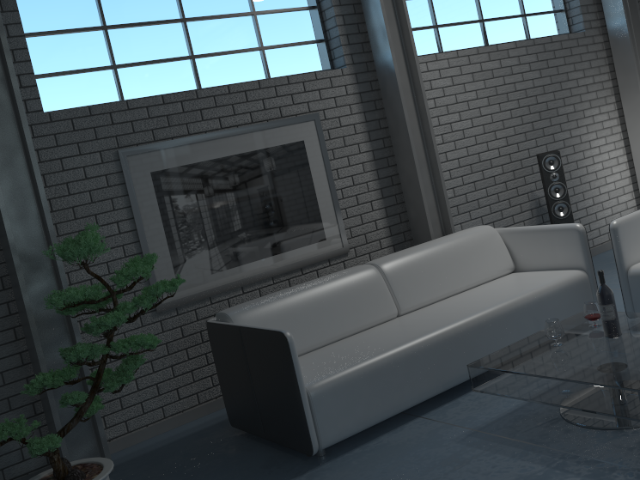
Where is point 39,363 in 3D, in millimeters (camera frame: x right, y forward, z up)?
(-1457, 3953, -643)

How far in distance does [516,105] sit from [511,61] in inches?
14.7

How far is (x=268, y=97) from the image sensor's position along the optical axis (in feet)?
16.8

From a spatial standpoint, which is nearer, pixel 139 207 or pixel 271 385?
pixel 271 385

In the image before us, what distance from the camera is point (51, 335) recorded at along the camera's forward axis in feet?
13.4

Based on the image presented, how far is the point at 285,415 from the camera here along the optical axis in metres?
3.70

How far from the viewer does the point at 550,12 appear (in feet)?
23.1

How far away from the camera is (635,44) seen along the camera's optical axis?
278 inches

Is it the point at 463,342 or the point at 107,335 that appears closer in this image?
the point at 107,335

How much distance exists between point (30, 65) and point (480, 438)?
312 cm

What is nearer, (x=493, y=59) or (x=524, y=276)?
(x=524, y=276)

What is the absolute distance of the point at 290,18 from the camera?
547cm

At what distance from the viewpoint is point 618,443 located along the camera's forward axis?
125 inches

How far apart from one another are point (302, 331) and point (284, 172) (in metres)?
1.33

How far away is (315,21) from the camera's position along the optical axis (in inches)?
220

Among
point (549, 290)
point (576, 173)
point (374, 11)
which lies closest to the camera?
point (549, 290)

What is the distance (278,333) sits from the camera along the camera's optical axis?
358 cm

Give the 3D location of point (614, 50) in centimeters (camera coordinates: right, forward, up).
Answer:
(271, 702, 175)

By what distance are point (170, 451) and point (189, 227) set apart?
134 centimetres

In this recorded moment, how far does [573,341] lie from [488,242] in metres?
1.57

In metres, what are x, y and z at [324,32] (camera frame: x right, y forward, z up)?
(0.03, 5.57, 1.53)

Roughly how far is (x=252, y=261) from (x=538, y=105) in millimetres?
3133

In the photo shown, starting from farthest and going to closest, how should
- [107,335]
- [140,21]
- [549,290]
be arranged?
[140,21] → [549,290] → [107,335]
